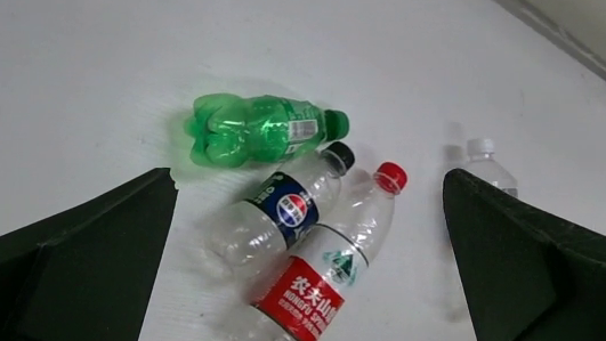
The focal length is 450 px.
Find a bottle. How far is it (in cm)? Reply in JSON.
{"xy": [272, 332], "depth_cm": 35.0}
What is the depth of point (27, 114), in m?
0.329
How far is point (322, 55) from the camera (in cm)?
47.4
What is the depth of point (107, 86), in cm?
36.1
